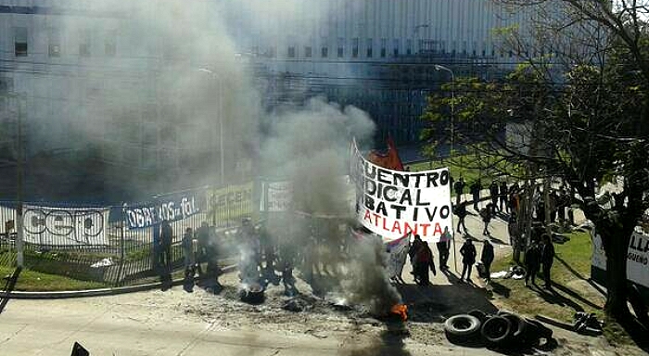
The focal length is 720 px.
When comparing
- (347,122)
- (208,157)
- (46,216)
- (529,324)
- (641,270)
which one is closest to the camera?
(529,324)

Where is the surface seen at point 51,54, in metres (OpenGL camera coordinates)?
(-13.25, 6.01, -34.91)

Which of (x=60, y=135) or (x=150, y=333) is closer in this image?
(x=150, y=333)

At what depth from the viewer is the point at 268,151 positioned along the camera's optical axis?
96.2ft

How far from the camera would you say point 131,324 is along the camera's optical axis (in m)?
11.6

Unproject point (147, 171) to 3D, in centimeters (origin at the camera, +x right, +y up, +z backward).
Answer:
(-760, 30, -3094)

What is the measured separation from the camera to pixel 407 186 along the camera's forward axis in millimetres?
12617

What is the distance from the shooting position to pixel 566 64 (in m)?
12.3

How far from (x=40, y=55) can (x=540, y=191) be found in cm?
2532

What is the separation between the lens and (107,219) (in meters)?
15.7

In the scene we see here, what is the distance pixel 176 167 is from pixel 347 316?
766 inches

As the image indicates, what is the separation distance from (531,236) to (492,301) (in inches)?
169

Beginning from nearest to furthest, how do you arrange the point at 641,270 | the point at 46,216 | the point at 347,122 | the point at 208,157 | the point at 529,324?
the point at 529,324
the point at 641,270
the point at 46,216
the point at 208,157
the point at 347,122

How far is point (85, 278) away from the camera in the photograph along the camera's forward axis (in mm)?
14047

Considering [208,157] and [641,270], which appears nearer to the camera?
[641,270]

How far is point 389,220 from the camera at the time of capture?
12648mm

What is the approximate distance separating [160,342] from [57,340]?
157 centimetres

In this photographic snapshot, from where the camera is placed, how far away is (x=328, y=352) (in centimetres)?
1030

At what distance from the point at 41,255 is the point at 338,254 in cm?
646

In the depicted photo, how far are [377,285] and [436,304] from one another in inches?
47.2

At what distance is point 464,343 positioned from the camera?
1073 centimetres

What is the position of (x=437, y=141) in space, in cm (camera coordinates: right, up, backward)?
(243, 79, -1548)

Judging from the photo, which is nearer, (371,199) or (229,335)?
(229,335)
